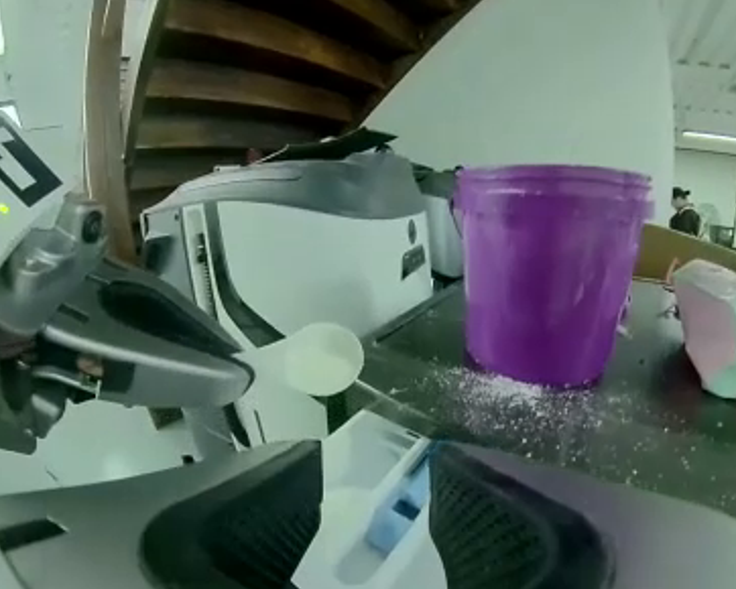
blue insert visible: Yes.
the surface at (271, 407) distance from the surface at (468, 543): 58 cm.
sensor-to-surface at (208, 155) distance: 146 cm.
